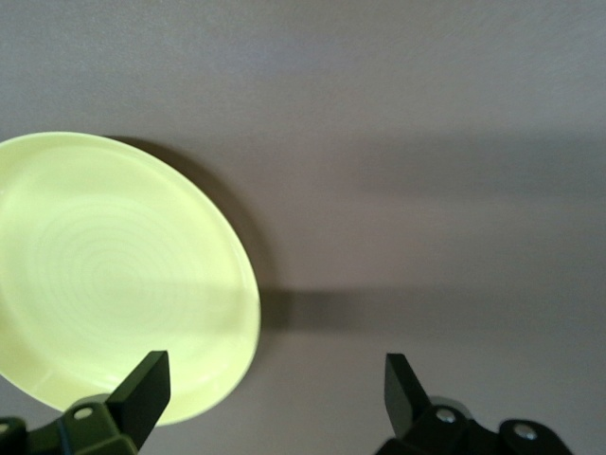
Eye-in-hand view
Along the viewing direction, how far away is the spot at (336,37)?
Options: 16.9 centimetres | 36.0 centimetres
16.9 centimetres

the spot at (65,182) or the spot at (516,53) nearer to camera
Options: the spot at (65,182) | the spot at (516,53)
the spot at (516,53)

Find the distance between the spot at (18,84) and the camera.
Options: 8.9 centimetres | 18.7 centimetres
18.7 centimetres

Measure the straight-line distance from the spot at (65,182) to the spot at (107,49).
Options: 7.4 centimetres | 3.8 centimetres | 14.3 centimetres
7.4 centimetres

